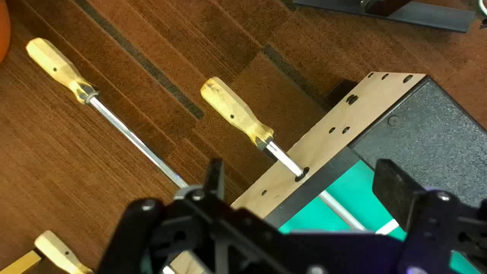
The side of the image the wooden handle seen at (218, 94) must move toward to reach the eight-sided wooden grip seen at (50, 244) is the left.
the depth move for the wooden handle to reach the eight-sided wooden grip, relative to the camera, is farther
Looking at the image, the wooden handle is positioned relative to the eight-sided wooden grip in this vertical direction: up.
